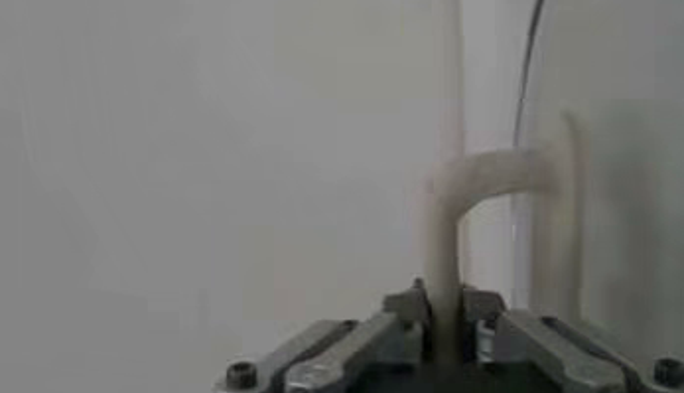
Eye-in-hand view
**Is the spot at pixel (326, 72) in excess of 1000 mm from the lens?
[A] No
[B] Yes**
[A] No

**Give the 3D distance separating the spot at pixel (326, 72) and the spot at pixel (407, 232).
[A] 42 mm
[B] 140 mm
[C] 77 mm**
[B] 140 mm

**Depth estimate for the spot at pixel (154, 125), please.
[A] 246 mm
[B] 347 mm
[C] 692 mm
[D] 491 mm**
[D] 491 mm

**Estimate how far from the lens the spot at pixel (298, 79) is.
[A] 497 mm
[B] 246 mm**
[A] 497 mm

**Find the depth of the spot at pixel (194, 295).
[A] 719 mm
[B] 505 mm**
[B] 505 mm

